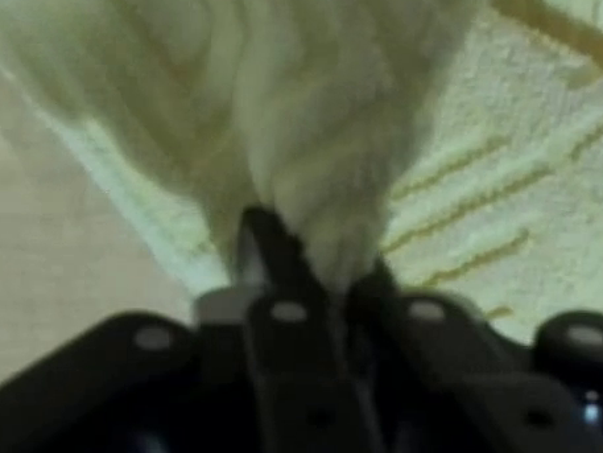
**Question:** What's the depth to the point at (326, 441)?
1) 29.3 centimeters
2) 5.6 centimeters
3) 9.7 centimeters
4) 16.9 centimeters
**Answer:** 3

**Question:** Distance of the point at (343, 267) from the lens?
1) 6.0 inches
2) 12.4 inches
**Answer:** 1

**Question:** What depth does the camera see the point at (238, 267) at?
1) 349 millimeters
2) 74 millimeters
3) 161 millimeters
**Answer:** 3

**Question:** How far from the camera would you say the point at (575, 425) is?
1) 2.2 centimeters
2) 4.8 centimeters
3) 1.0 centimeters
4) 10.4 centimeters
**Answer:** 4

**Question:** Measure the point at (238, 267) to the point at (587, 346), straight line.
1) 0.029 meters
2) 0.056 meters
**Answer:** 2

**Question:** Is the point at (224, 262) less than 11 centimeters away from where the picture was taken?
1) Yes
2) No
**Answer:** 2

